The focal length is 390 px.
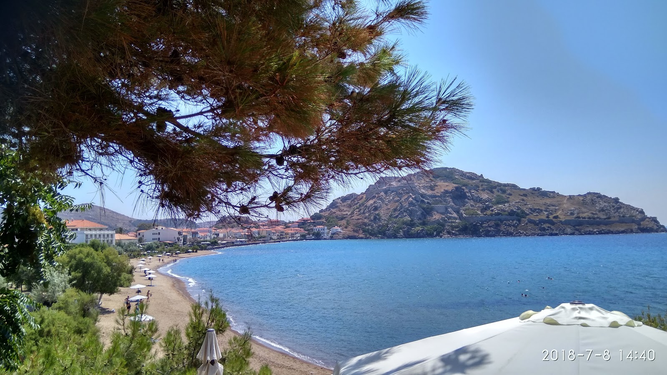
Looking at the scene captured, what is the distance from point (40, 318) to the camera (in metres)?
5.12

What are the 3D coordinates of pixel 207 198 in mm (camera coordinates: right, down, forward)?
(-630, 55, 1943)

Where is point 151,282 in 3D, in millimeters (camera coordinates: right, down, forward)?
(-14246, 7425, 30375)

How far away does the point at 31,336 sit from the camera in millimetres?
4461

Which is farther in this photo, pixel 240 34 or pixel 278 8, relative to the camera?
pixel 278 8

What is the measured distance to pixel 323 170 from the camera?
2.14m

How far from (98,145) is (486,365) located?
2244mm

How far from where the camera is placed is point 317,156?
6.72 ft

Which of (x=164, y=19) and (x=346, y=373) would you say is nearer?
(x=164, y=19)

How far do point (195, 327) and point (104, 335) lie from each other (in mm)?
9795

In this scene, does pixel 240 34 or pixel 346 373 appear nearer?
pixel 240 34

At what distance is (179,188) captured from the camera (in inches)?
71.9

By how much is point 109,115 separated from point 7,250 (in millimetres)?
2010

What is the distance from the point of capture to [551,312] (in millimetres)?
2652

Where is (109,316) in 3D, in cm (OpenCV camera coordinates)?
(-973, 560, 1684)

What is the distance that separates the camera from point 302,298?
29516 mm

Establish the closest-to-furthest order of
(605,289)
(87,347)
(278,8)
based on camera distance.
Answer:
(278,8) < (87,347) < (605,289)

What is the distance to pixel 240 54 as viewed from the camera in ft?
4.58

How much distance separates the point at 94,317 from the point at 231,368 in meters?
7.62

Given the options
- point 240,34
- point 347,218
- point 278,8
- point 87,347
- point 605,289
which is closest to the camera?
point 240,34

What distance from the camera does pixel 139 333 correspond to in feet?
13.1

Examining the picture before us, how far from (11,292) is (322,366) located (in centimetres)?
1232

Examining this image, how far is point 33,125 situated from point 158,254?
67.1 metres
